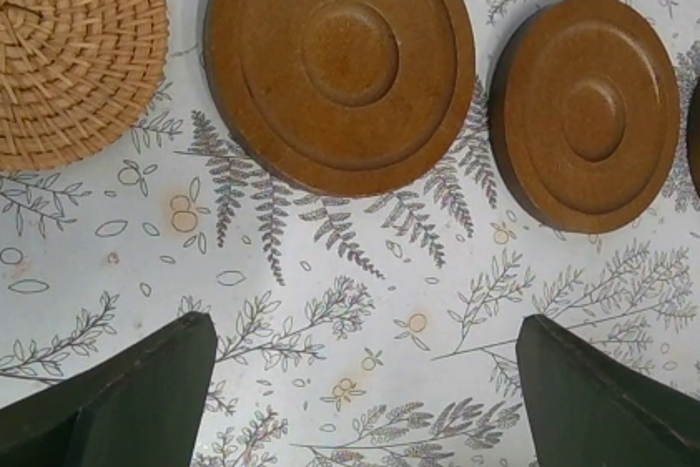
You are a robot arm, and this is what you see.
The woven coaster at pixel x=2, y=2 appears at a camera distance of 7.7 in.
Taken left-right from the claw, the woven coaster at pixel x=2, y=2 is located 4.4 in to the left.
